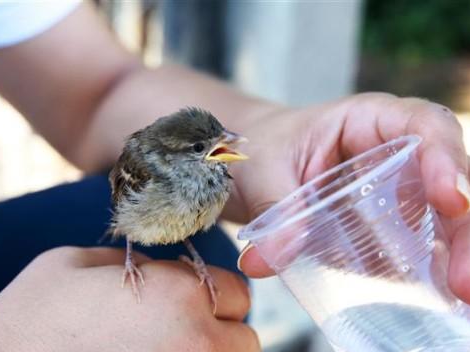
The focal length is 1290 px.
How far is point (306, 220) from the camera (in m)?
0.391
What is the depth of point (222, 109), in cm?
54.7
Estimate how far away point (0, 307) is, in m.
0.425
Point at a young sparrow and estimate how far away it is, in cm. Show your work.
Pixel: (171, 186)
Edges: (135, 294), (199, 110)
Size in the image = sqrt((199 - 135)^2 + (294 - 110)^2) = 195 px
Physical size: about 7.3 cm
Depth = focal length * physical size / size in the image = 1290 * 7.3 / 195 = 48.3 cm
